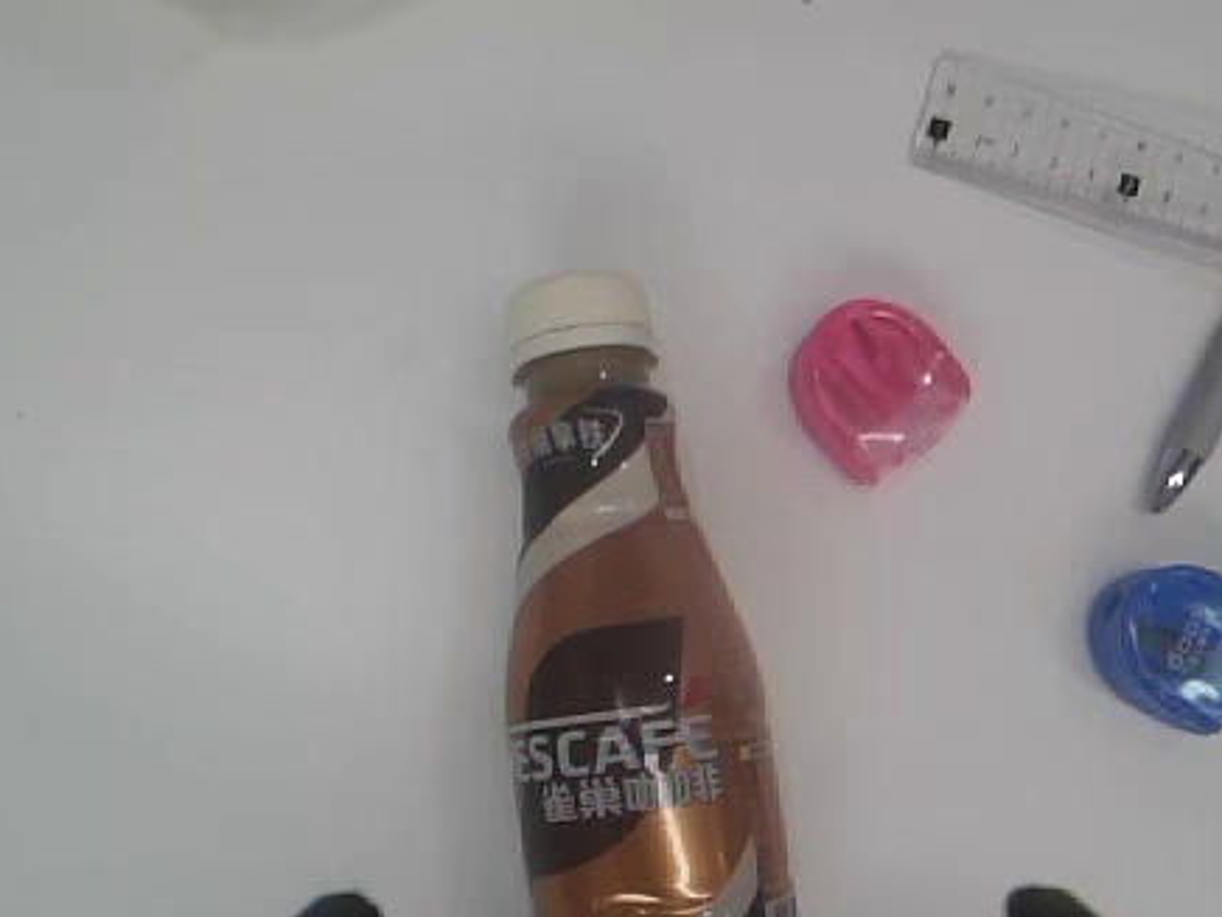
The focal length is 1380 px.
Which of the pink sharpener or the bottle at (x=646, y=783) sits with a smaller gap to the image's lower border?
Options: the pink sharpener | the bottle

the bottle

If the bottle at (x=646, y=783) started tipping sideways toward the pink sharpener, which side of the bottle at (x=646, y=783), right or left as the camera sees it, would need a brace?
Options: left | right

right

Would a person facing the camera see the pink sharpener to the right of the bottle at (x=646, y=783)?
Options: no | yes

no

